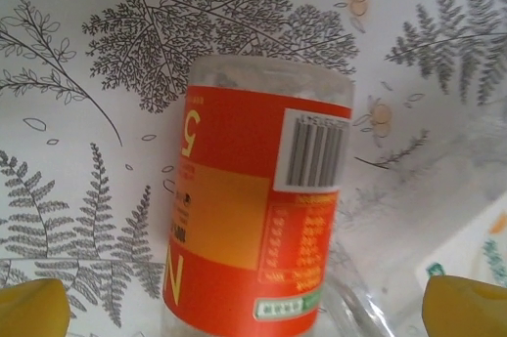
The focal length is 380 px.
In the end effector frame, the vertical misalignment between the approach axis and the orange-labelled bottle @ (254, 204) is 1.1 cm up.
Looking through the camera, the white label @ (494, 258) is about 14.6 cm away.
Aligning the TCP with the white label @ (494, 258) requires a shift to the right.
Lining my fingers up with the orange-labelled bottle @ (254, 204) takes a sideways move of 0.3 cm to the right.
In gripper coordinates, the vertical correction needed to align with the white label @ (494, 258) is 2.8 cm down.
